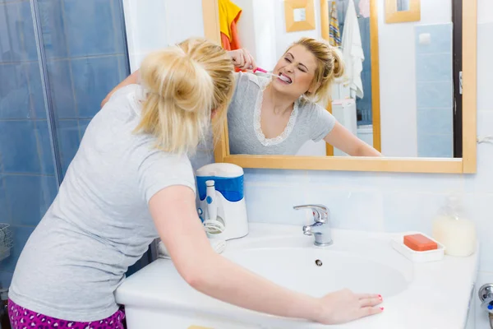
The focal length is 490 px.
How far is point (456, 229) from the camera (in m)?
1.09
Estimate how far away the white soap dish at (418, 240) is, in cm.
106.0
